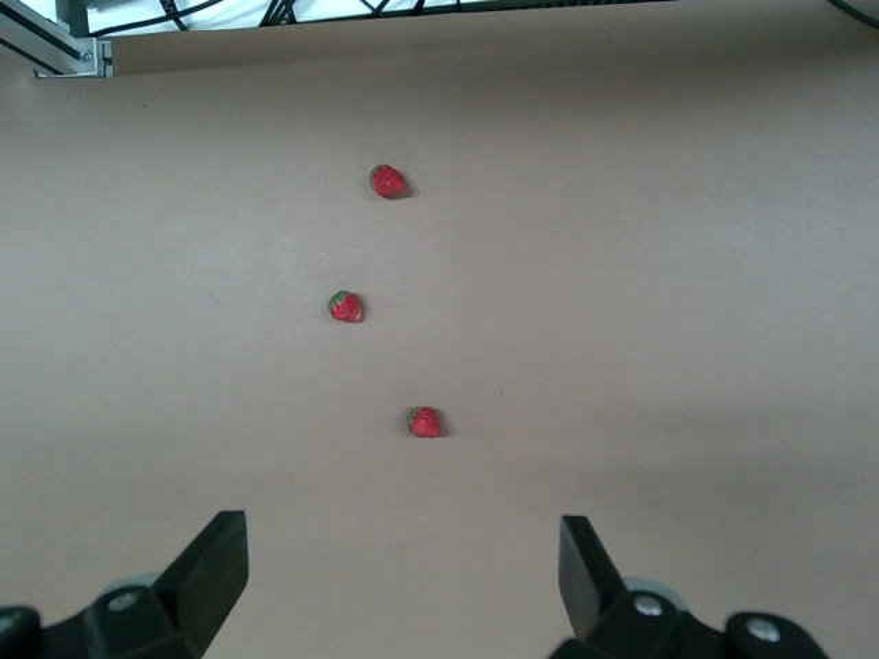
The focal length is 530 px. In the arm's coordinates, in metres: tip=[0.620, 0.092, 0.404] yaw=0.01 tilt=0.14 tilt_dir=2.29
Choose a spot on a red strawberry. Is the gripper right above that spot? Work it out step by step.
Red strawberry: pixel (346, 309)
Going straight down, the gripper lands at: (465, 384)
Offset right in the image ≈ -0.123 m
Offset up in the image ≈ 0.081 m
Image right, in the arm's axes = (cos(yaw), sin(yaw)) = (cos(0.01), sin(0.01)) = (1.000, 0.010)
Image up, in the arm's axes = (-sin(yaw), cos(yaw)) = (-0.010, 1.000)
Move = offset right × image right + offset up × image up = -0.123 × (1.000, 0.010) + 0.081 × (-0.010, 1.000) = (-0.124, 0.080) m
New position = tip + move = (0.620, 0.092) + (-0.124, 0.080) = (0.496, 0.172) m
Length of the move = √((-0.124)² + 0.080²) = 0.148 m
Lined up (within 0.02 m)? 0.148 ≥ 0.02, so no
